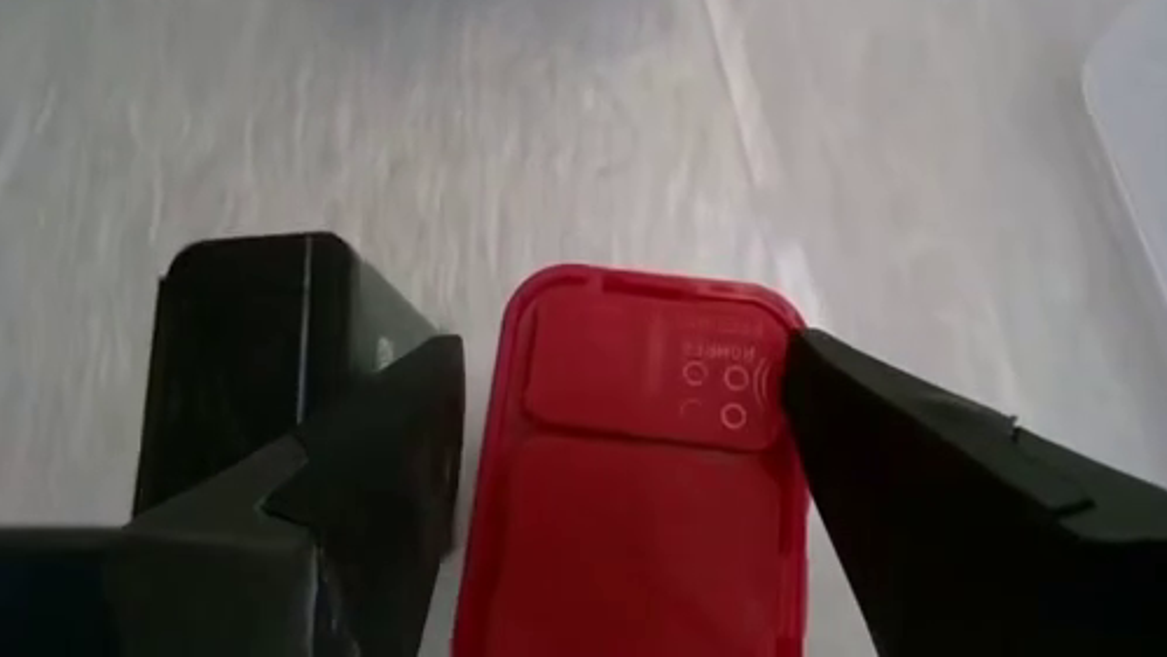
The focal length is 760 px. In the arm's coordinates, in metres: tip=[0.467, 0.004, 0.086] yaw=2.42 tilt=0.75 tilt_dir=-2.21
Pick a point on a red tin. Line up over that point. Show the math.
Red tin: at (639, 471)
Spot straight below the gripper: (636, 373)
Error right in the picture ≈ 0.000 m
Error up in the picture ≈ -0.013 m
Picture right, in the arm's axes = (cos(yaw), sin(yaw)) = (cos(2.42), sin(2.42)) = (-0.751, 0.661)
Picture up, in the arm's axes = (-sin(yaw), cos(yaw)) = (-0.661, -0.751)
Move = error right × picture right + error up × picture up = 0.000 × (-0.751, 0.661) + (-0.013) × (-0.661, -0.751) = (0.009, 0.010) m
New position = tip + move = (0.467, 0.004) + (0.009, 0.010) = (0.476, 0.014) m
Length of the move = √(0.009² + 0.010²) = 0.013 m
Lined up before the move (within 0.02 m)? 0.013 < 0.02, so yes
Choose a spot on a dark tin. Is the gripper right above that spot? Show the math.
Dark tin: at (260, 365)
Spot straight below the gripper: (636, 373)
Error right in the picture ≈ -0.057 m
Error up in the picture ≈ 0.001 m
Picture right, in the arm's axes = (cos(yaw), sin(yaw)) = (cos(2.42), sin(2.42)) = (-0.751, 0.661)
Picture up, in the arm's axes = (-sin(yaw), cos(yaw)) = (-0.661, -0.751)
Move = error right × picture right + error up × picture up = -0.057 × (-0.751, 0.661) + 0.001 × (-0.661, -0.751) = (0.042, -0.038) m
New position = tip + move = (0.467, 0.004) + (0.042, -0.038) = (0.509, -0.034) m
Length of the move = √(0.042² + (-0.038)²) = 0.057 m
Lined up (within 0.02 m)? 0.057 ≥ 0.02, so no
